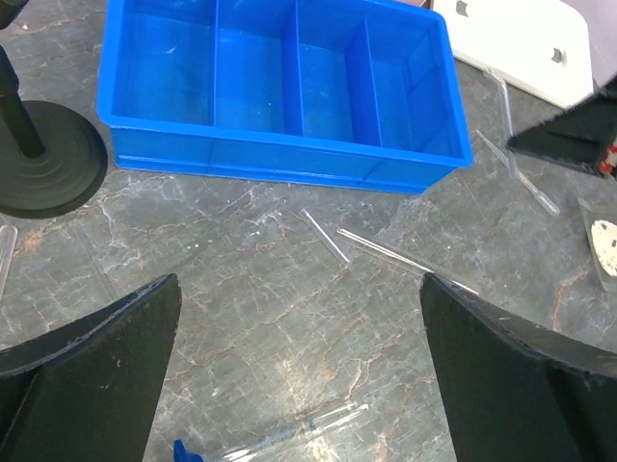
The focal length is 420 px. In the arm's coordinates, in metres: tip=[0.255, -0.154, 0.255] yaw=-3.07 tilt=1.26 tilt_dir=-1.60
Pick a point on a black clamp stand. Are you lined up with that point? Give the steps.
Black clamp stand: at (33, 148)
Where the gripper would land if it went straight down: (217, 348)
Gap right in the picture ≈ -0.165 m
Gap up in the picture ≈ 0.151 m
Picture right, in the arm's axes = (cos(yaw), sin(yaw)) = (cos(-3.07), sin(-3.07)) = (-0.997, -0.072)
Picture up, in the arm's axes = (-sin(yaw), cos(yaw)) = (0.072, -0.997)
Move = gap right × picture right + gap up × picture up = -0.165 × (-0.997, -0.072) + 0.151 × (0.072, -0.997) = (0.175, -0.139) m
Goal = tip + move = (0.255, -0.154) + (0.175, -0.139) = (0.430, -0.293) m
Distance to move = √(0.175² + (-0.139)²) = 0.223 m
Lined up (within 0.02 m)? 0.223 ≥ 0.02, so no
